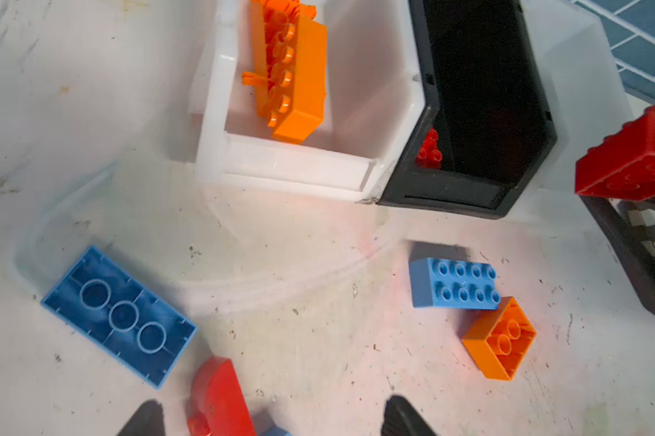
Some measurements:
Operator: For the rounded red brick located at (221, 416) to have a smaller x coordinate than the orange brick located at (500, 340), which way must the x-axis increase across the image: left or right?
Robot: Right.
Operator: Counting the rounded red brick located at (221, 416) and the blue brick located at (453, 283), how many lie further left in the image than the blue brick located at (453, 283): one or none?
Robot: One.
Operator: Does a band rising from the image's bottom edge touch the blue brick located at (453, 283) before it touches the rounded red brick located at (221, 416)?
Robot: No.
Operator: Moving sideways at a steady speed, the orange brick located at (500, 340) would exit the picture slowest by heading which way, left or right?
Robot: Left.
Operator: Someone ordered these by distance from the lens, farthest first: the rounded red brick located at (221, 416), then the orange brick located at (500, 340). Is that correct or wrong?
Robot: Wrong.
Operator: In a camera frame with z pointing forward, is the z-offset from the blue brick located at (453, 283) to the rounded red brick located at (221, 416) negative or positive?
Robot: Negative.
